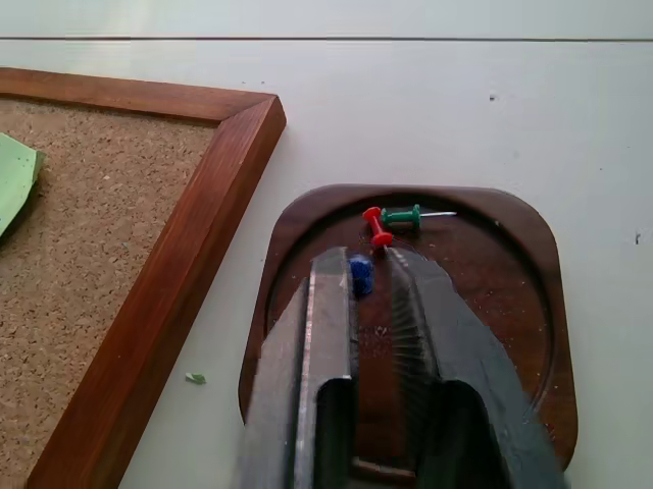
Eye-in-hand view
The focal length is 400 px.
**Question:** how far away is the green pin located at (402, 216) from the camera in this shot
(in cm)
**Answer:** 13.0

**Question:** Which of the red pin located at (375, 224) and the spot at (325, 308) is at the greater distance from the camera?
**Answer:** red pin located at (375, 224)

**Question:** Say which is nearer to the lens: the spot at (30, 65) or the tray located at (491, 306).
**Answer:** tray located at (491, 306)

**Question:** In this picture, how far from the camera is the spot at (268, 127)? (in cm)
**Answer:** 16.1

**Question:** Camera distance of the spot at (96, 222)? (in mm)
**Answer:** 152

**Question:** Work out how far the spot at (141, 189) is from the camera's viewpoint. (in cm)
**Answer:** 15.7

